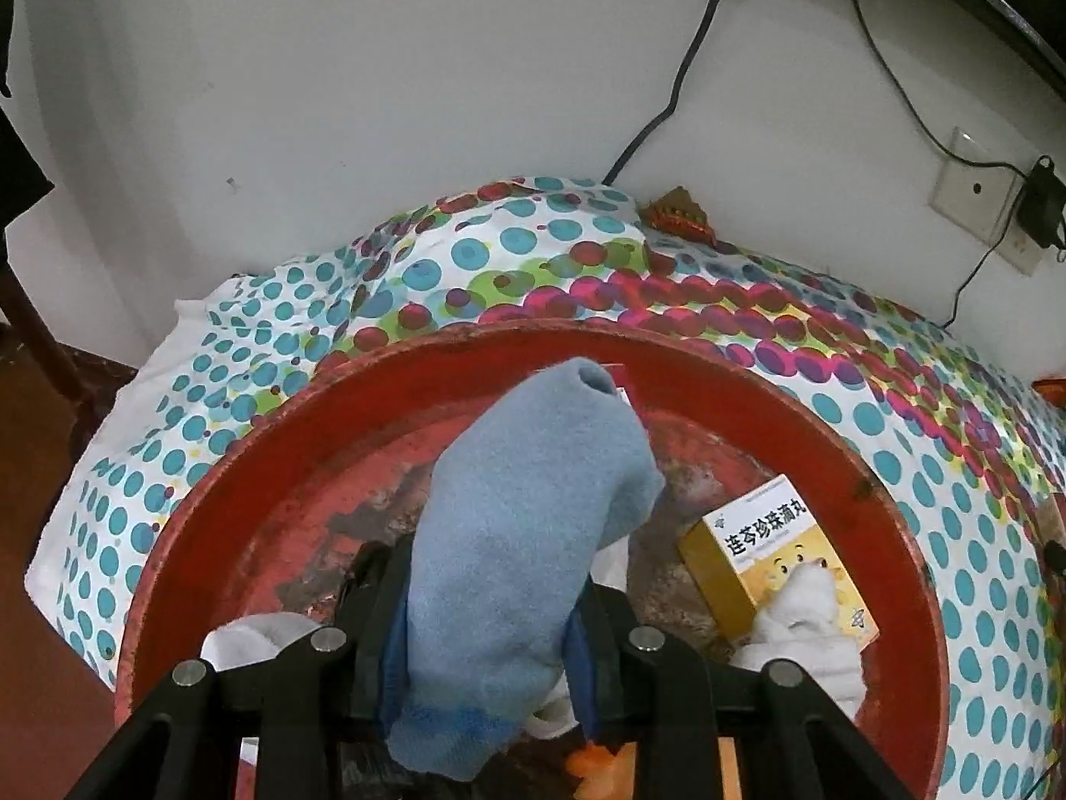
<question>I'd like the distance from the camera to the light blue sock near x=556, y=475. Give it in inches. Answer in JSON.</question>
<answer>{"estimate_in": 3.9}</answer>
<question>Give your best guess for how wide the light blue sock near x=556, y=475 is. Give it in inches. Answer in JSON.</question>
<answer>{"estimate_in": 1.5}</answer>
